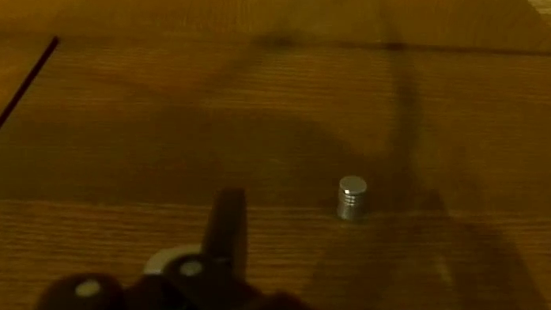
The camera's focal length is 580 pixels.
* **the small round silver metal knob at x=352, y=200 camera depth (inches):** 9.9
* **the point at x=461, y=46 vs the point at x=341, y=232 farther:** point at x=461, y=46
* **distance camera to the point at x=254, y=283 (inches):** 8.9
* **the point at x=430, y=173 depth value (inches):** 11.2
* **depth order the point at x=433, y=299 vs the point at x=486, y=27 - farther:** point at x=486, y=27
